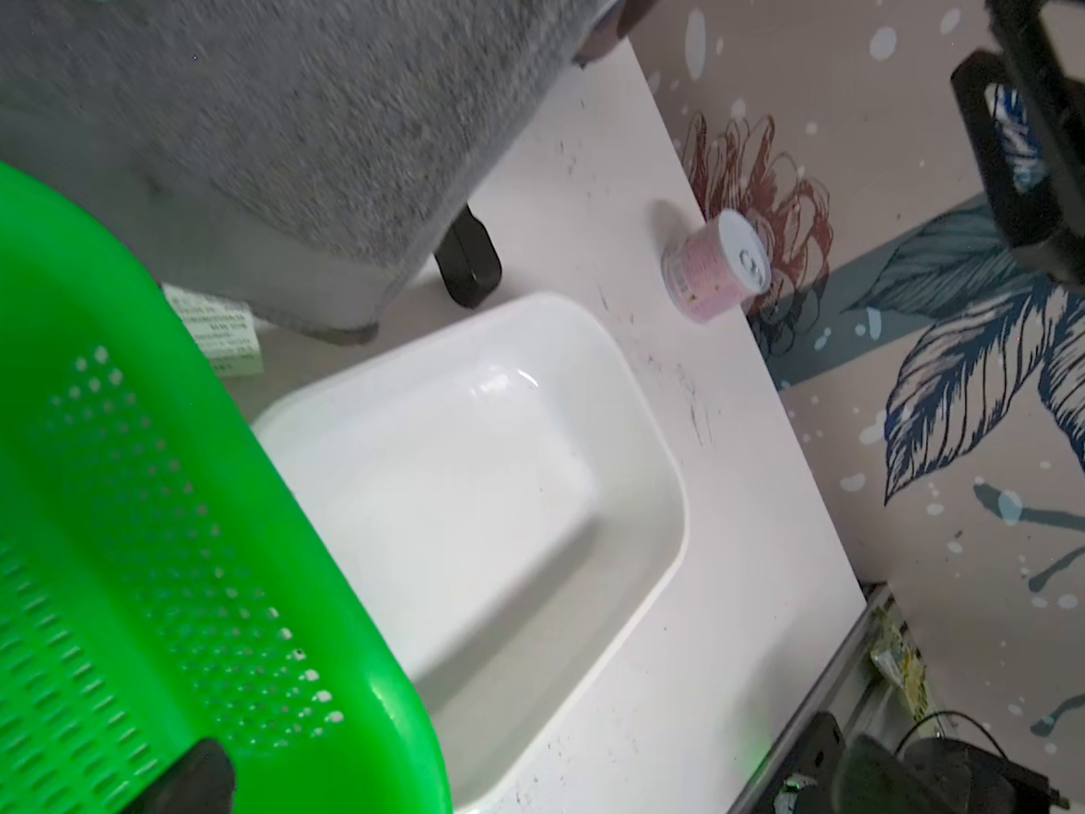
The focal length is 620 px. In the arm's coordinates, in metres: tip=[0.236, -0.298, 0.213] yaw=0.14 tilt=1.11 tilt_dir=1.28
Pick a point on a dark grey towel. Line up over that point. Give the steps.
Dark grey towel: pixel (327, 43)
Where the gripper would land: (187, 765)
Error right in the image ≈ -0.041 m, after correcting for the viewing angle (in raw pixels, the point is right of the landing spot)
Error up in the image ≈ 0.177 m
Image right, in the arm's axes = (cos(yaw), sin(yaw)) = (cos(0.14), sin(0.14)) = (0.990, 0.140)
Image up, in the arm's axes = (-sin(yaw), cos(yaw)) = (-0.140, 0.990)
Move = error right × image right + error up × image up = -0.041 × (0.990, 0.140) + 0.177 × (-0.140, 0.990) = (-0.065, 0.169) m
New position = tip + move = (0.236, -0.298) + (-0.065, 0.169) = (0.171, -0.129) m
Length of the move = √((-0.065)² + 0.169²) = 0.181 m
Lined up before moving (within 0.02 m)? 0.181 ≥ 0.02, so no
